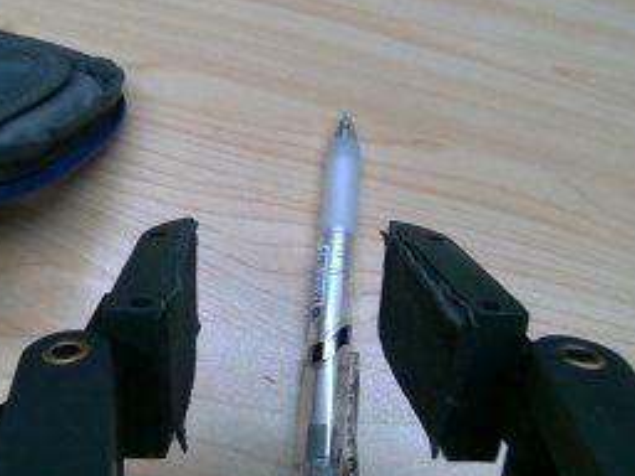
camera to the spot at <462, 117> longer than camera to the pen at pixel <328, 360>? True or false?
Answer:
true
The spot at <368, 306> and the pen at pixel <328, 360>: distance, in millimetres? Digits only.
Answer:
28
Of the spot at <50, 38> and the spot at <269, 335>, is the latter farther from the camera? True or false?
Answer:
false
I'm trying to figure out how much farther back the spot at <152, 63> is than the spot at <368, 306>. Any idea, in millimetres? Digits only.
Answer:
44
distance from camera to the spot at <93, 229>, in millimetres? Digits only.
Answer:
163
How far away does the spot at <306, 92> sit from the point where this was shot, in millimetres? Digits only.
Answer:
211
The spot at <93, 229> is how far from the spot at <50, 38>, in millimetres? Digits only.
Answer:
98
